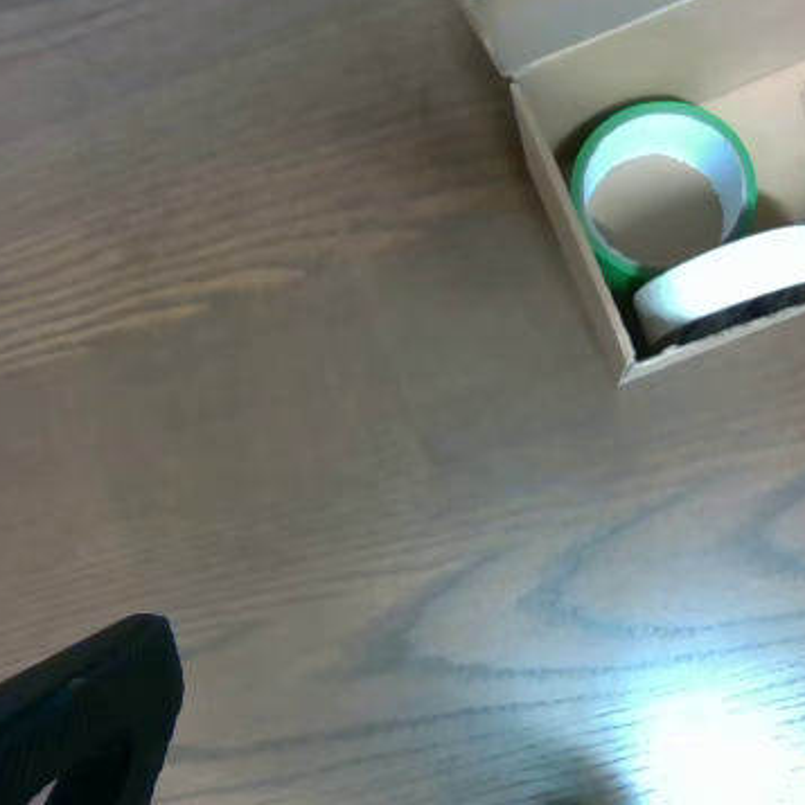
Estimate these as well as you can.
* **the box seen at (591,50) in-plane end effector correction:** 1.4 inches to the right; 2.7 inches up.
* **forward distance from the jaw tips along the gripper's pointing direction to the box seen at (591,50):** 11.3 inches.
